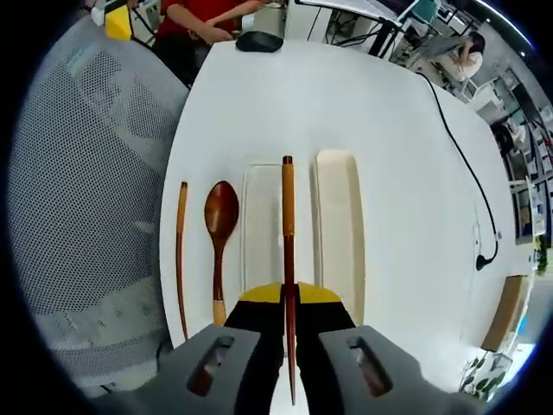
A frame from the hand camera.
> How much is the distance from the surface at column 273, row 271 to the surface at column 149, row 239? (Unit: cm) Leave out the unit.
17.9
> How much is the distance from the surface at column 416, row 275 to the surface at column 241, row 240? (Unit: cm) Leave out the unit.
25.4
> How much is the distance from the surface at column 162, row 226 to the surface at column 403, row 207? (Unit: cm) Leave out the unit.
33.2
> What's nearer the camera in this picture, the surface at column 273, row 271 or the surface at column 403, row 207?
surface at column 273, row 271
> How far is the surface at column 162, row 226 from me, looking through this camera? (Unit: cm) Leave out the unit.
19.2
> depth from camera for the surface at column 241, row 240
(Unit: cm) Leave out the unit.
19.9
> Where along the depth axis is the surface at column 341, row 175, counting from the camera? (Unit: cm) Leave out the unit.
22.0
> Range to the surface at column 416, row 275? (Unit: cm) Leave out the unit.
20.7
